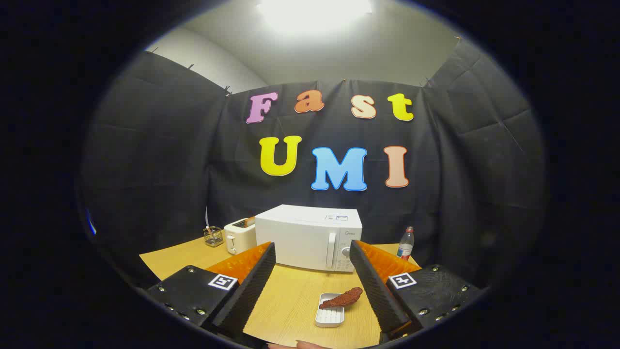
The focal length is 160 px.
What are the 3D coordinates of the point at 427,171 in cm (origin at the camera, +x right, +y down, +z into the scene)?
(72.5, -7.0, 84.5)

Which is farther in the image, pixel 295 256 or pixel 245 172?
pixel 245 172

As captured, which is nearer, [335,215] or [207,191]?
[335,215]

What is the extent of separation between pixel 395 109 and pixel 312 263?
3.987ft

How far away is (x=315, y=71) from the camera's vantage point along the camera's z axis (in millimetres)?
2067

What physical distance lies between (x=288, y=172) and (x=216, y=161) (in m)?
0.646

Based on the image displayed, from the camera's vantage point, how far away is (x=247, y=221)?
67.6cm

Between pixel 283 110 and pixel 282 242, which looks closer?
pixel 282 242

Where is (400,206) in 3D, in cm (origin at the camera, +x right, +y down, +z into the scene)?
(53.4, 18.8, 88.9)

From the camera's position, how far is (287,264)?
0.559m

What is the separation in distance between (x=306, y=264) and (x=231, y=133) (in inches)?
47.74

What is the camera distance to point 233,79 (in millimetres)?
1641

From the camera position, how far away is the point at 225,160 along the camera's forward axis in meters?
1.109

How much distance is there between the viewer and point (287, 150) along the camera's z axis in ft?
3.479

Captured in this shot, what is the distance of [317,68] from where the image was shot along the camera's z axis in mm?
1970

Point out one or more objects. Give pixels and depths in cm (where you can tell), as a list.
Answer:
- plastic bottle [406,243]: 49.9 cm
- wooden table [290,301]
- small white ridged dish [330,316]
- small wire basket [213,236]
- white microwave [308,236]: 52.6 cm
- white toaster [240,236]: 58.9 cm

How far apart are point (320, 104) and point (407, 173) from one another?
828 millimetres

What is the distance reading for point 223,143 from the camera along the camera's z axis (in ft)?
3.677
